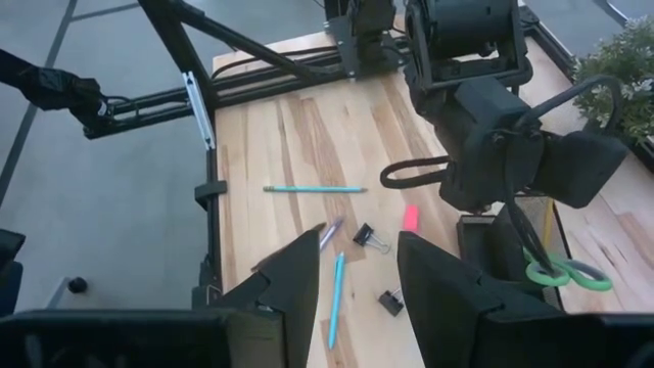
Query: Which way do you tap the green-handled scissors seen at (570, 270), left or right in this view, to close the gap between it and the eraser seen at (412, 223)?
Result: left
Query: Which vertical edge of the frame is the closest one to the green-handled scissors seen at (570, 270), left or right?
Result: right
